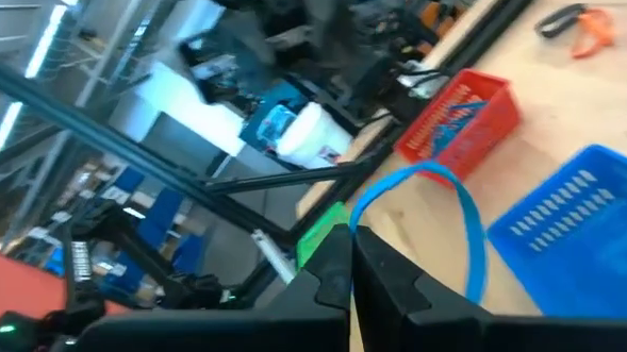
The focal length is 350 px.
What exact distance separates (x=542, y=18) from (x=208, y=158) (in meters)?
4.366

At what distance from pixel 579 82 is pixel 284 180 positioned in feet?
1.511

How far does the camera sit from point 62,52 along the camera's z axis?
377.8 cm

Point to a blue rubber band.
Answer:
(432, 194)

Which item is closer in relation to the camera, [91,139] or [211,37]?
[211,37]

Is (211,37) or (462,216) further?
(462,216)

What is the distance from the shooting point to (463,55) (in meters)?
0.594

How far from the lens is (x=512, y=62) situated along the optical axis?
50.3 cm

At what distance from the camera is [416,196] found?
20.18 inches

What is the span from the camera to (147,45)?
409.2 centimetres

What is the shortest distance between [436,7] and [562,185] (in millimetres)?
2039

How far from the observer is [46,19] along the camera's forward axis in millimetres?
3534

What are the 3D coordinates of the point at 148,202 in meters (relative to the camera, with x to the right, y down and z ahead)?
(-1.946, 0.316, 4.107)

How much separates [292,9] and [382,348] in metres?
0.259

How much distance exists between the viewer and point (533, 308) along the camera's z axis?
0.953 feet

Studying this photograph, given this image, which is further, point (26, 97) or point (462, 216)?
point (26, 97)

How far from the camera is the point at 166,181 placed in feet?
2.071

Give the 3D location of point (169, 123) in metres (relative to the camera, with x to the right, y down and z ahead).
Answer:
(-1.805, -0.655, 4.388)
